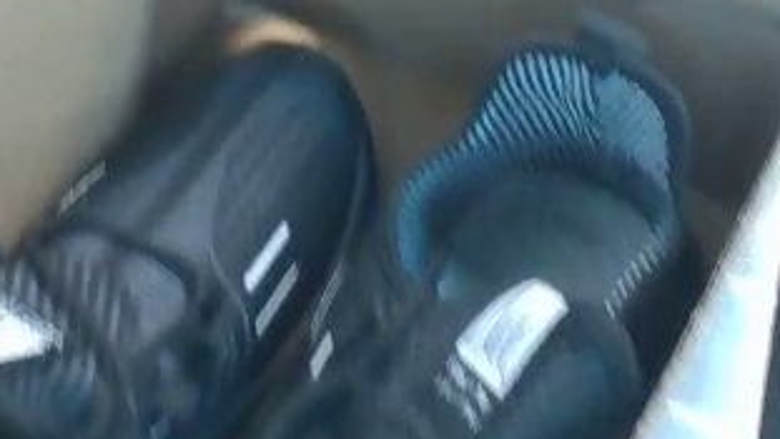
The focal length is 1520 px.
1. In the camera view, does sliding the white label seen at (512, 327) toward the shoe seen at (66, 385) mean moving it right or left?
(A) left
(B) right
A
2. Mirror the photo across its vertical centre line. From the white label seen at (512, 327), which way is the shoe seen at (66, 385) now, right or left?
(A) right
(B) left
A
